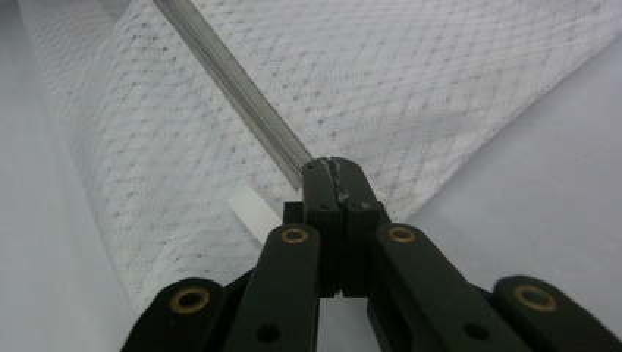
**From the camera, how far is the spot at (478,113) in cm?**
Approx. 11.6 cm.

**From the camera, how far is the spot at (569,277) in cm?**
Approx. 9.0 cm.

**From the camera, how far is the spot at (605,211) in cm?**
Approx. 9.5 cm.

